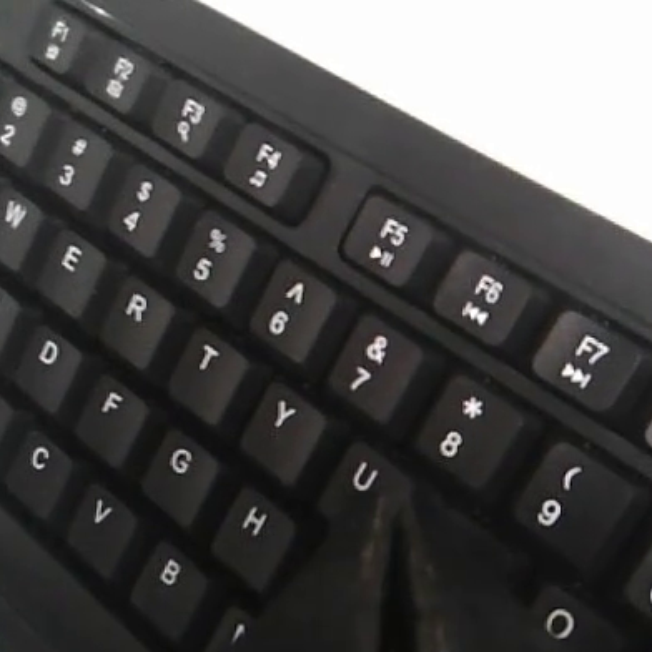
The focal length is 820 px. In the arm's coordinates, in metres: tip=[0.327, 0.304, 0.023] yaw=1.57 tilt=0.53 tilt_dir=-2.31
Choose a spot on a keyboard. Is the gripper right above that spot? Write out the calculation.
Keyboard: pixel (188, 300)
Spot straight below the gripper: (429, 572)
Error right in the picture ≈ -0.052 m
Error up in the picture ≈ 0.046 m
Picture right, in the arm's axes = (cos(yaw), sin(yaw)) = (cos(1.57), sin(1.57)) = (0.001, 1.000)
Picture up, in the arm's axes = (-sin(yaw), cos(yaw)) = (-1.000, 0.001)
Move = error right * picture right + error up * picture up = -0.052 * (0.001, 1.000) + 0.046 * (-1.000, 0.001) = (-0.046, -0.052) m
New position = tip + move = (0.327, 0.304) + (-0.046, -0.052) = (0.281, 0.252) m
Distance to move = sqrt((-0.046)^2 + (-0.052)^2) = 0.069 m
Lined up (within 0.02 m)? 0.069 >= 0.02, so no
